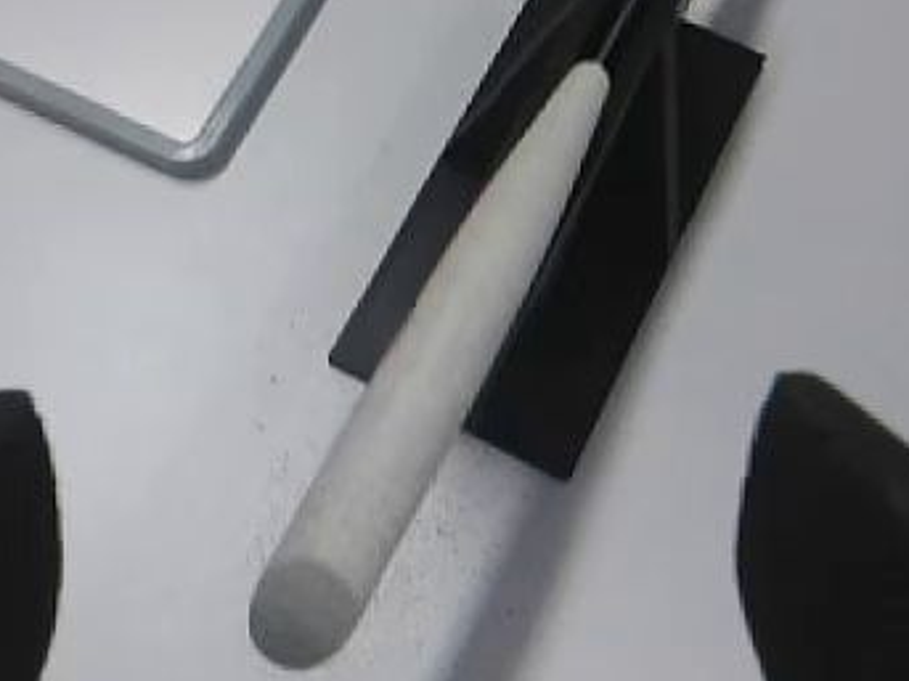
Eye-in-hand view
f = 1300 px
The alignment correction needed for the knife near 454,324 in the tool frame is 1.0 cm to the right and 4.3 cm down.
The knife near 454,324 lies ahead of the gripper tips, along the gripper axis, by 10.8 cm.
